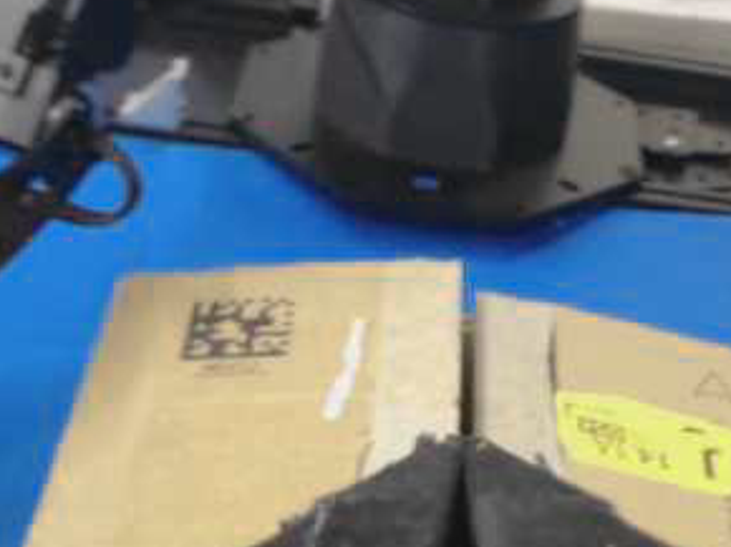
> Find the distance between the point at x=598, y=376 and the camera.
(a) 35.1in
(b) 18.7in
(b)
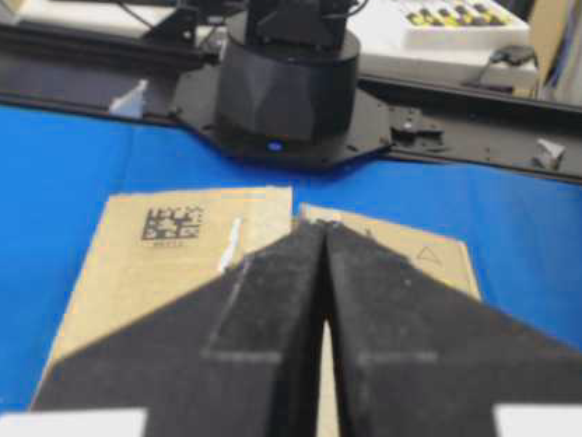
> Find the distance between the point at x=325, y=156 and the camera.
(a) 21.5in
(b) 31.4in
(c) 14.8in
(b)
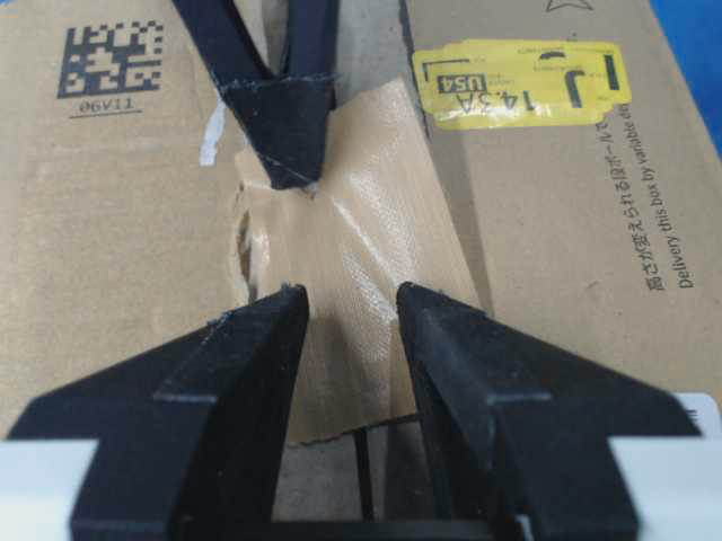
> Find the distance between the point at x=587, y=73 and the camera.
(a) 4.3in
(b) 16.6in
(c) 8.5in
(c)
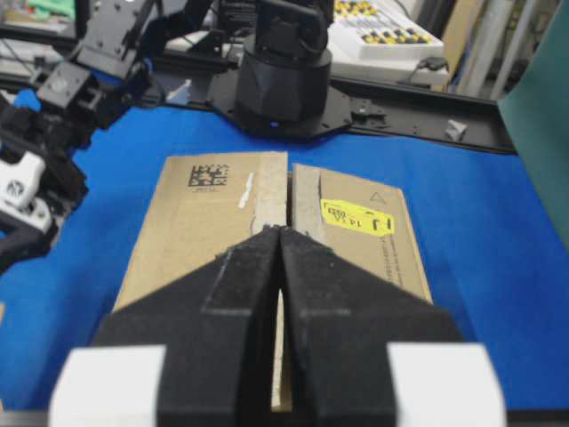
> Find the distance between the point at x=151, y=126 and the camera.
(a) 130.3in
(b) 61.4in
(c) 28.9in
(c)
